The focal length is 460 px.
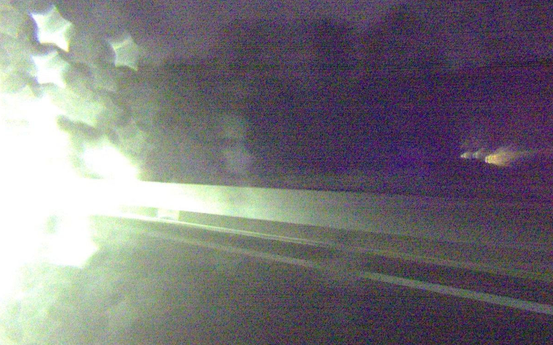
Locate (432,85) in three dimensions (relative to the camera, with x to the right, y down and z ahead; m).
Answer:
(14.93, -8.13, 44.04)

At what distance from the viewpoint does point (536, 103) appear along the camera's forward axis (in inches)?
1139

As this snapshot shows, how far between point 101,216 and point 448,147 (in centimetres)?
2677

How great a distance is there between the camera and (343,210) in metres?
7.62

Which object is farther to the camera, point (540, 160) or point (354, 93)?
point (354, 93)

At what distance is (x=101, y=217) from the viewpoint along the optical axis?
39.2 ft

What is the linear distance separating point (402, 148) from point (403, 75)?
34.4ft

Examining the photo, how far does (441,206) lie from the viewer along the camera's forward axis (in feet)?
21.7

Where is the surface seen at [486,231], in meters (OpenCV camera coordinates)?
(2.77, 0.75, 6.17)

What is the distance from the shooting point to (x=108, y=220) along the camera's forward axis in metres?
11.5

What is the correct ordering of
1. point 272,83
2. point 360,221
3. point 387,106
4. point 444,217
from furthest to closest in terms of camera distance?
point 272,83 > point 387,106 > point 360,221 > point 444,217

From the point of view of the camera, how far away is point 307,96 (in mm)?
54124

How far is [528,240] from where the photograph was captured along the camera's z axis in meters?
5.83

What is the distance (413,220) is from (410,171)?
2619 cm

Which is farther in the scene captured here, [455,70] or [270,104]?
[270,104]

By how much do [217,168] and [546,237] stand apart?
43208 millimetres

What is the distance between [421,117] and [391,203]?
30.7m

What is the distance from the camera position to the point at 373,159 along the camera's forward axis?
3614 centimetres

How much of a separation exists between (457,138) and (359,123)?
7.97 m

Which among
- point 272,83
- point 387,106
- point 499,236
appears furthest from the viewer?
point 272,83

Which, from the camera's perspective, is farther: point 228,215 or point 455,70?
point 455,70

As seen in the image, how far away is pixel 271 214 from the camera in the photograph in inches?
339

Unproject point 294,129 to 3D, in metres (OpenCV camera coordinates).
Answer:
(1.71, -4.02, 44.14)
